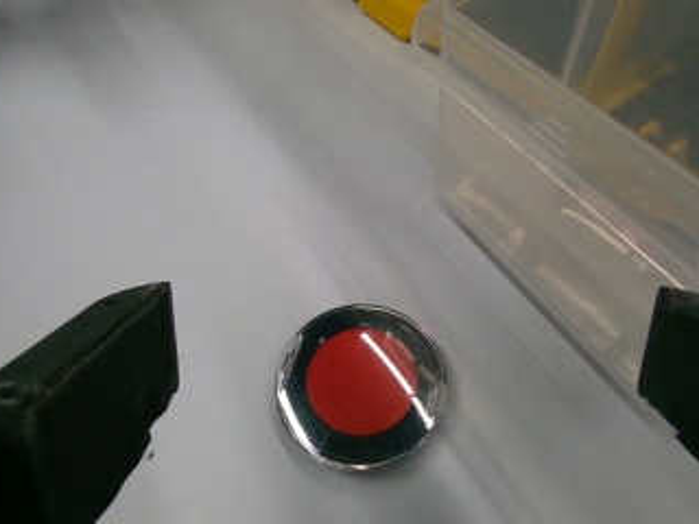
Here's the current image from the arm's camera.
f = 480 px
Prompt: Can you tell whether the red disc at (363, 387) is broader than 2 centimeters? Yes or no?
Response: Yes

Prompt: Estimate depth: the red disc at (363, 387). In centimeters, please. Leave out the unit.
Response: 17.3

